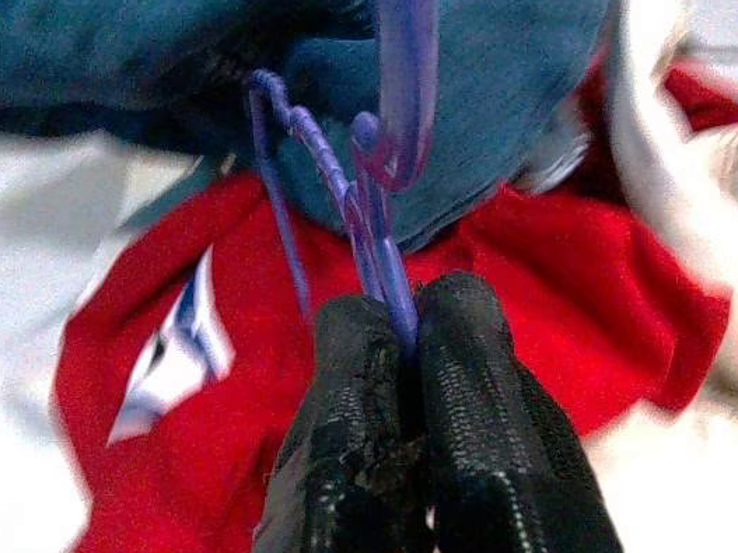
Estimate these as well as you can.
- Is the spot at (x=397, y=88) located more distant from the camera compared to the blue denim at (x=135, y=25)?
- No
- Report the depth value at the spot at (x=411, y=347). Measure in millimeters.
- 81 mm
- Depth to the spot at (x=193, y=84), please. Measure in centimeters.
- 19.7 cm
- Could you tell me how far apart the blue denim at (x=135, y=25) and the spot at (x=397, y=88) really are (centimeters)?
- 13.6 cm
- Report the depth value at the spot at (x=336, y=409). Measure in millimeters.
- 64 mm
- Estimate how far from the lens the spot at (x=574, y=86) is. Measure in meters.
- 0.199 m
